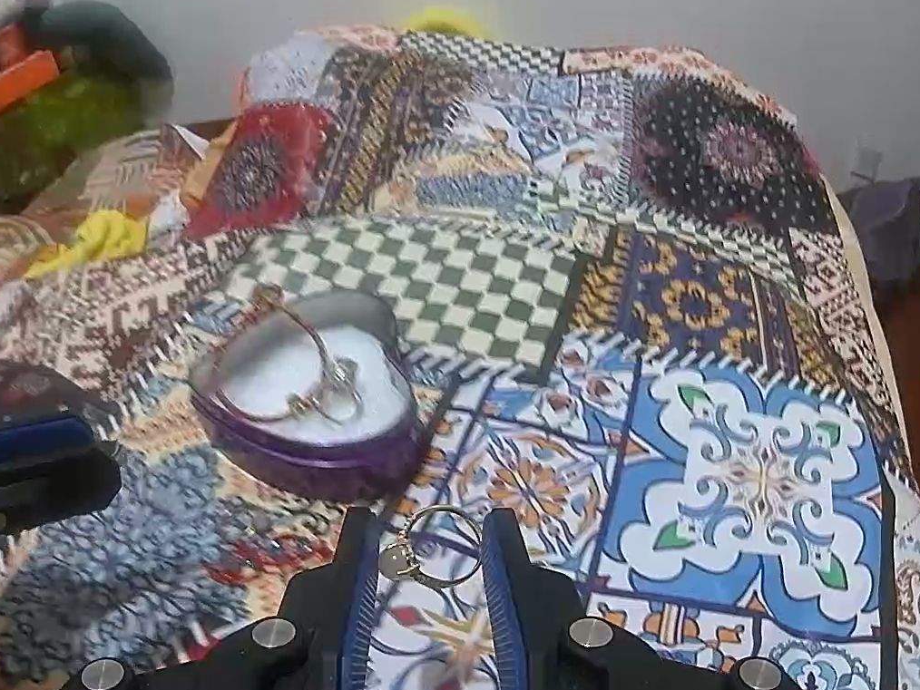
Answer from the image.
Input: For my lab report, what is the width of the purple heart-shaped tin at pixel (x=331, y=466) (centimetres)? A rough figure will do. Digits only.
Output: 9
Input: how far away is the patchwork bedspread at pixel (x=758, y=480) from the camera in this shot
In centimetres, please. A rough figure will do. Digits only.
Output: 21
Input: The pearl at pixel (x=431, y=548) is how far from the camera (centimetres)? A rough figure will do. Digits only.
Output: 21
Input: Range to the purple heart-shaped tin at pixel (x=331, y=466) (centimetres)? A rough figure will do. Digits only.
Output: 21
